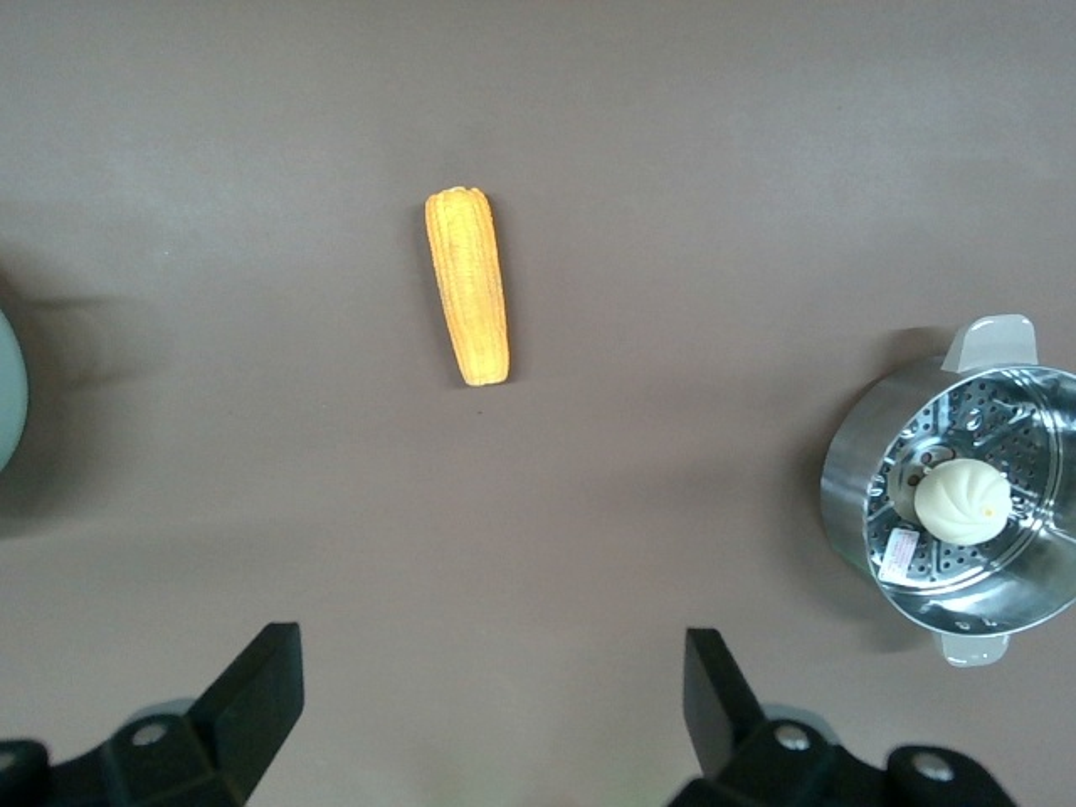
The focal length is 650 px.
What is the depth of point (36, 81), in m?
0.488
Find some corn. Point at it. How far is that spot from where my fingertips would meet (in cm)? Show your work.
Where the fingertips would meet: at (499, 643), depth ≈ 16.4 cm
Corn: at (458, 210), depth ≈ 49.0 cm
Ahead = object depth - fingertip depth = 49.0 - 16.4 = 32.6 cm
Right of the fingertips ≈ -5.3 cm
Down from the fingertips ≈ -20.7 cm
Distance = √(ahead² + right² + down²) = √(32.6² + (-5.3)² + (-20.7)²) = 39.0 cm
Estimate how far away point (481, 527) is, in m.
0.593
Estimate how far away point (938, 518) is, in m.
0.584
